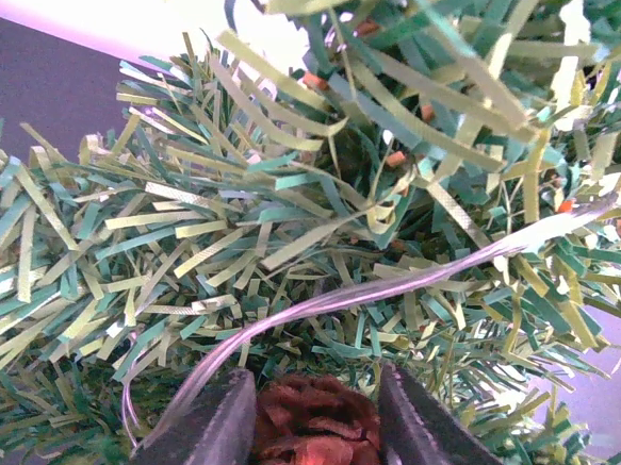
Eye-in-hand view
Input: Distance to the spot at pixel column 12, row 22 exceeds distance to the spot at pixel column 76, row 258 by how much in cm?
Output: around 51.2 cm
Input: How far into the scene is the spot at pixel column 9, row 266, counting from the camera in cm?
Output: around 7.4 cm
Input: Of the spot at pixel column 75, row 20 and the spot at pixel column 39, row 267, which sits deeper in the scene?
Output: the spot at pixel column 75, row 20
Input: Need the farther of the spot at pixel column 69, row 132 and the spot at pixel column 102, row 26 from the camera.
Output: the spot at pixel column 102, row 26
